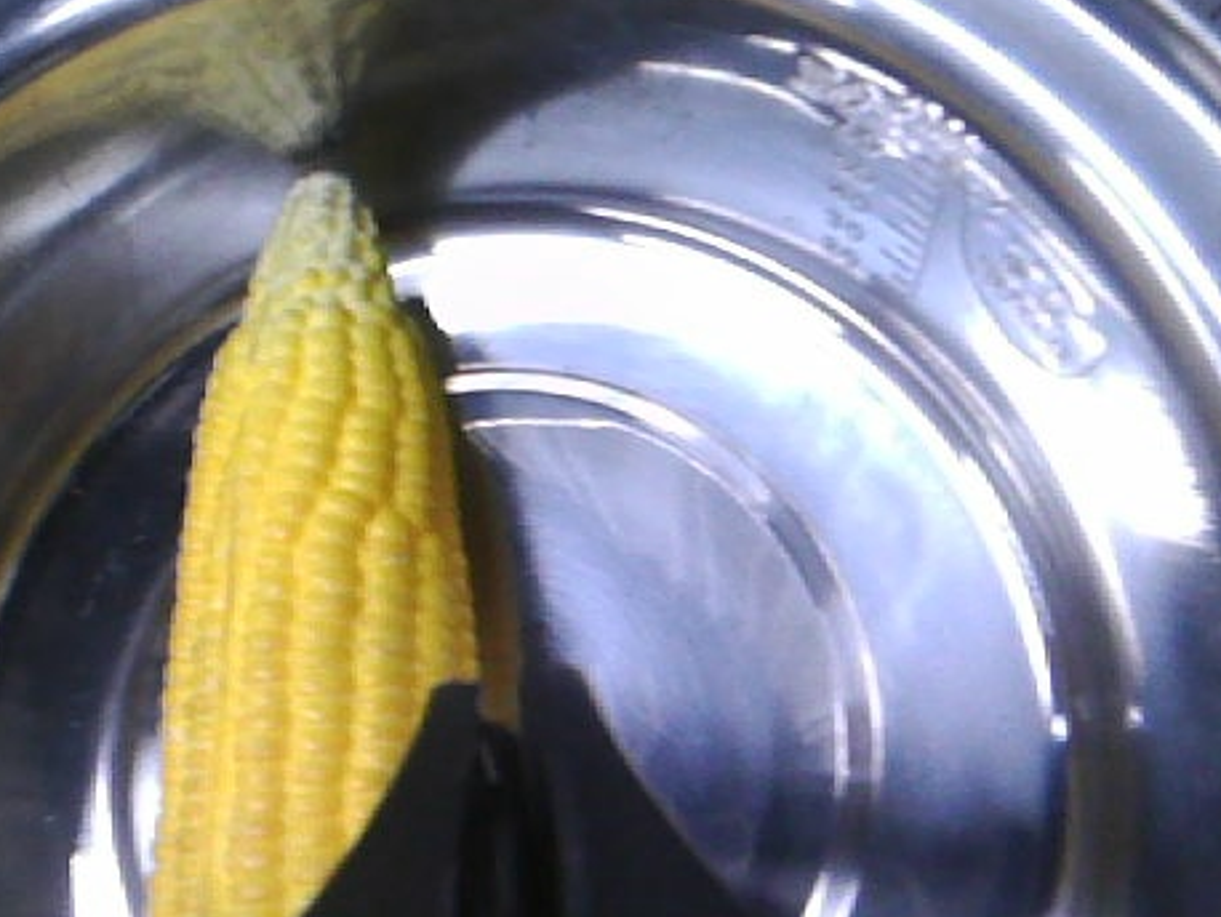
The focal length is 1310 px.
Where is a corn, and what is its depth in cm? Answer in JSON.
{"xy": [321, 622], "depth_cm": 18.3}
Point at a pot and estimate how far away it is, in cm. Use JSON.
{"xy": [873, 270], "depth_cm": 20.0}
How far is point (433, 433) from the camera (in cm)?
20.7
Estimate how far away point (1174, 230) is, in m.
0.143
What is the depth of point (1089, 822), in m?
0.180
